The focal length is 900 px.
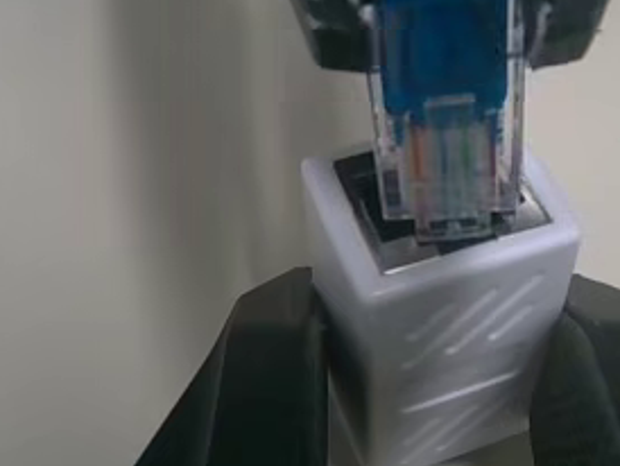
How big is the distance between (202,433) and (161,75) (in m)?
0.069

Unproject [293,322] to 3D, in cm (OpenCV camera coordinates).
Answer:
(-0.1, 0.8, 8.2)

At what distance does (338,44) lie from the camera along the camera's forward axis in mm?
60

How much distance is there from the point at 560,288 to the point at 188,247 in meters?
0.051

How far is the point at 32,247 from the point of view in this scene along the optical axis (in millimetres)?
114

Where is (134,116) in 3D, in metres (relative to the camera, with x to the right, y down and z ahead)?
(-0.024, -0.016, 0.124)

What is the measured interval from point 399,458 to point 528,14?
0.051 metres

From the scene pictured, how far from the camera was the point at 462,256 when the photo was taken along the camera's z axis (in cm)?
7.6

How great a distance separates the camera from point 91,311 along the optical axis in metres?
0.110

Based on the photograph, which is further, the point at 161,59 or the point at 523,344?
the point at 161,59

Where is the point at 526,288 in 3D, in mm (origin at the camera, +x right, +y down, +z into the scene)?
(19, 5, 78)

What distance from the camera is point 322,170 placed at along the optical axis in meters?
0.083

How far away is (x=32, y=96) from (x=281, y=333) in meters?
0.064

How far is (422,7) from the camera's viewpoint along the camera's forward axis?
0.063 m

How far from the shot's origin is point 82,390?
0.105 m

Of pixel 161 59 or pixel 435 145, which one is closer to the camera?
pixel 435 145

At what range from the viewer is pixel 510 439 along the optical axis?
99 millimetres

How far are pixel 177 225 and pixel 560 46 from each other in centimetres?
6.6

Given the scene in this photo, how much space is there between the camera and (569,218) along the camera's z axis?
0.076 meters
